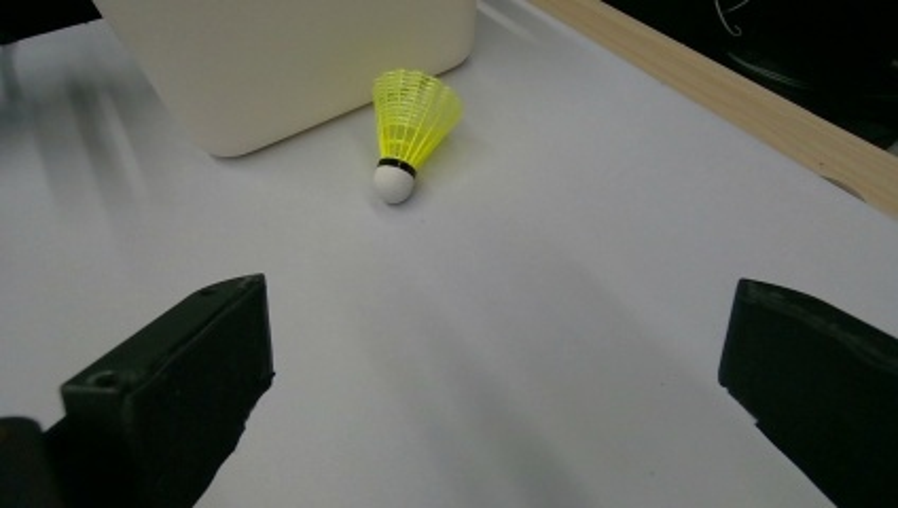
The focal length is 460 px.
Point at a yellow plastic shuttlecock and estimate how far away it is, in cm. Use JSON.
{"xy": [416, 102], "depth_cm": 29.9}
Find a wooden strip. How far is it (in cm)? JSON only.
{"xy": [858, 166], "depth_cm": 34.4}
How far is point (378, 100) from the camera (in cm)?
31.0
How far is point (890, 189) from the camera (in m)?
0.327
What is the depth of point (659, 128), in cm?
35.1
